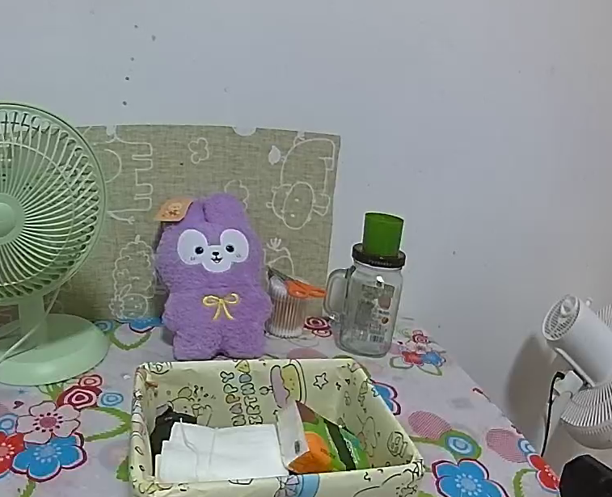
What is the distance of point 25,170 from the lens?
0.408 m

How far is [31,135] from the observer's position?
0.408 meters

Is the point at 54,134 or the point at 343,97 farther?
the point at 343,97

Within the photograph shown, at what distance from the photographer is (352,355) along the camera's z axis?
0.662 metres

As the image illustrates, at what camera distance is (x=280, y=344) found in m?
0.664

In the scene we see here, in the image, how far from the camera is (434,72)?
2.412 ft

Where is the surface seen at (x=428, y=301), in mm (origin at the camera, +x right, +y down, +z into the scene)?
(213, 82, 842)

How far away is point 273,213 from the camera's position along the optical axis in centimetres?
72.5

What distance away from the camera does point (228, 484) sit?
261mm

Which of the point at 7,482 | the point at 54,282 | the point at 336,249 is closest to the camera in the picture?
the point at 7,482

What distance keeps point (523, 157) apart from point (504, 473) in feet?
1.855

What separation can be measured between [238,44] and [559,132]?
588 mm

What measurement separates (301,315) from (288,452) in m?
0.387

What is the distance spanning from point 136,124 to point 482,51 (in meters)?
0.555

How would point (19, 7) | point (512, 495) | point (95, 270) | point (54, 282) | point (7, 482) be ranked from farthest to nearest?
point (95, 270), point (19, 7), point (54, 282), point (512, 495), point (7, 482)

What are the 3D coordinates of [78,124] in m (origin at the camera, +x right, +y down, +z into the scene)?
(-0.291, -0.181, 0.609)

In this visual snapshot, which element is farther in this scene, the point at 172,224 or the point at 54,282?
the point at 172,224

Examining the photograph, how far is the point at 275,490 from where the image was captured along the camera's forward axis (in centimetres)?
27.0

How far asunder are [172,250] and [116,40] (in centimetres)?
30.0

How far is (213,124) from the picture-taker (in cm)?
66.5

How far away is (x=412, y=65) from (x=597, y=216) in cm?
51.4

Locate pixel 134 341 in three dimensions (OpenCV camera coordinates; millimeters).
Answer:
(-229, 122, 630)

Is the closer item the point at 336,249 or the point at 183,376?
the point at 183,376
